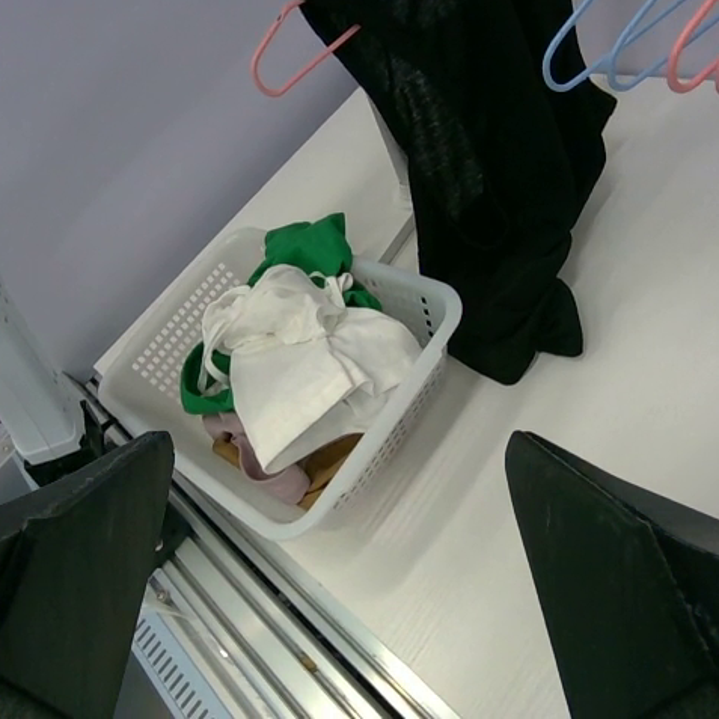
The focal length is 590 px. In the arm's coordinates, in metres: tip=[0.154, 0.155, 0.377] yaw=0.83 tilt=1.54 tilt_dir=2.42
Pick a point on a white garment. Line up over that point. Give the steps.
White garment: at (317, 365)
Going straight down, the gripper lands at: (556, 683)
Gap right in the image ≈ -0.130 m
Gap up in the image ≈ 0.233 m
Image right, in the arm's axes = (cos(yaw), sin(yaw)) = (cos(0.83), sin(0.83)) = (0.675, 0.738)
Image up, in the arm's axes = (-sin(yaw), cos(yaw)) = (-0.738, 0.675)
Move = gap right × image right + gap up × image up = -0.130 × (0.675, 0.738) + 0.233 × (-0.738, 0.675) = (-0.260, 0.061) m
Goal = tip + move = (0.154, 0.155) + (-0.260, 0.061) = (-0.106, 0.216) m
Length of the move = √((-0.260)² + 0.061²) = 0.267 m
Lined up already (within 0.02 m)? 0.267 ≥ 0.02, so no
